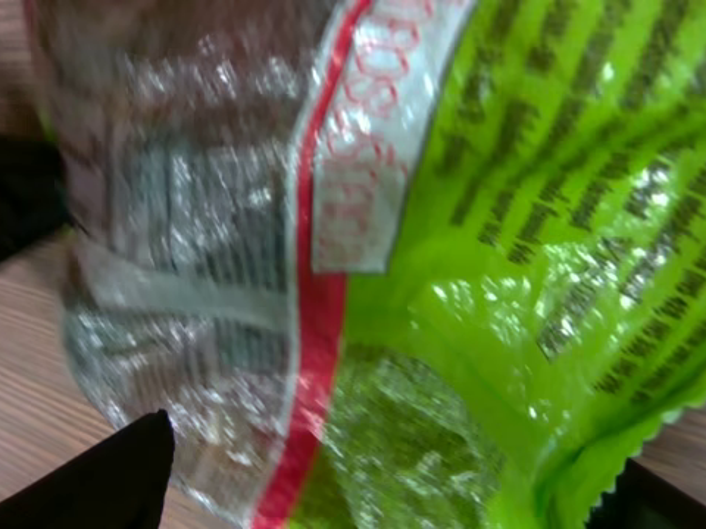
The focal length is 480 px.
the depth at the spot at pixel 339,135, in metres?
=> Around 0.080 meters.
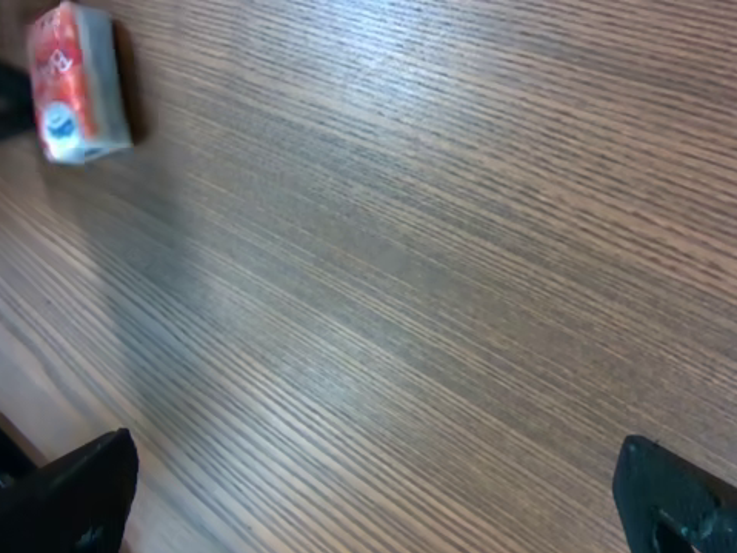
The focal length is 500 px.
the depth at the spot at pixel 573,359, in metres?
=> Around 0.183 meters.
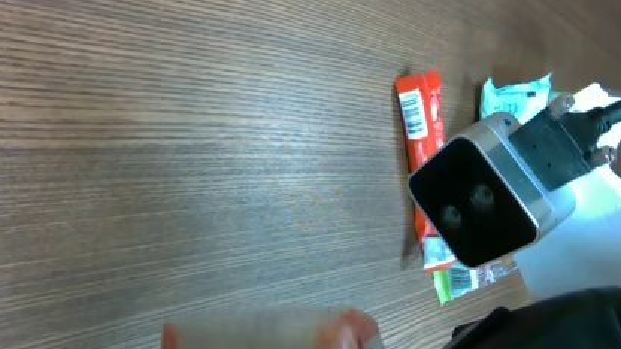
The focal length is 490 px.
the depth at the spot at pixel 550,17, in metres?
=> Around 0.495 meters.
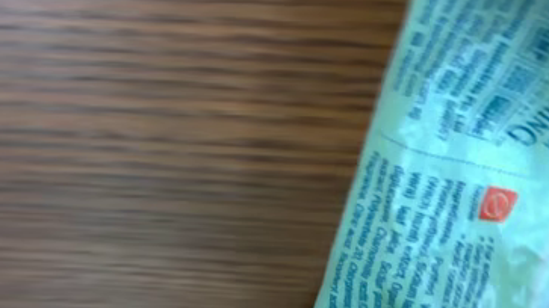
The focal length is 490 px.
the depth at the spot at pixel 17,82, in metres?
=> Around 0.097 meters.
